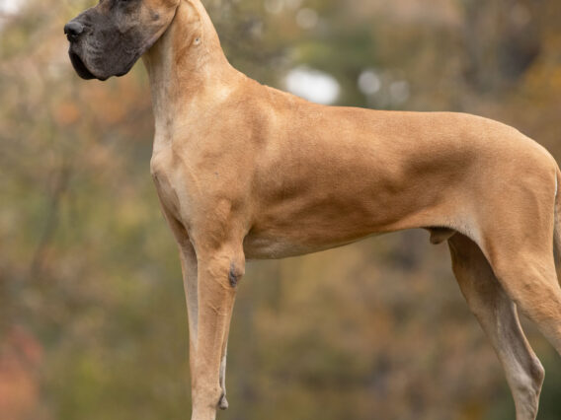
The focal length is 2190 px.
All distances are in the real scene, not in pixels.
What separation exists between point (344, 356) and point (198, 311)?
51.7 meters

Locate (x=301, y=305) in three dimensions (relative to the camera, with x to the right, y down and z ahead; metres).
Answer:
(0.65, 2.91, 66.89)

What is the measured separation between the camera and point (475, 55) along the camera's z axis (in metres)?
62.8

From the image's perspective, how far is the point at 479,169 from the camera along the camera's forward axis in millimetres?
15021

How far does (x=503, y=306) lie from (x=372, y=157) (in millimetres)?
2022

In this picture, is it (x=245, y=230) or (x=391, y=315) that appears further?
(x=391, y=315)

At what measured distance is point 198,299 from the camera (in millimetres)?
14662

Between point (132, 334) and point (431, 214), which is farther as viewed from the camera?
point (132, 334)

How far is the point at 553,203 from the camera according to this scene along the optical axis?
15.1 m

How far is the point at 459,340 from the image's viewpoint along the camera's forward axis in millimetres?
55797

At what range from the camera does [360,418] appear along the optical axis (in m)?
66.5

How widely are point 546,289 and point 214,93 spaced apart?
8.57ft

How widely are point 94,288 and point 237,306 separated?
26.2 meters

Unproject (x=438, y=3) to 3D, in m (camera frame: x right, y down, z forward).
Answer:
(4.88, -6.41, 67.66)

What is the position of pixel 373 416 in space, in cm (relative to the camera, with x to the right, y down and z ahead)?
(279, 618, 6548)

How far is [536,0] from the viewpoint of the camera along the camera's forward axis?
62.4 metres

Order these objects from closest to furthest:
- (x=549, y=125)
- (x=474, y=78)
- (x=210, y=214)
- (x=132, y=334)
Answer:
(x=210, y=214), (x=549, y=125), (x=474, y=78), (x=132, y=334)

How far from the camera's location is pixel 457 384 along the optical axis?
182 feet

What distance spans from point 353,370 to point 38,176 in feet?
73.7

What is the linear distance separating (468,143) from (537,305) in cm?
123

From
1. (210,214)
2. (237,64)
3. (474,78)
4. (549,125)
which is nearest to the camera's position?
(210,214)

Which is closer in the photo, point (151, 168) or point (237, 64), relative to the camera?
point (151, 168)

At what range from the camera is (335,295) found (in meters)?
65.4
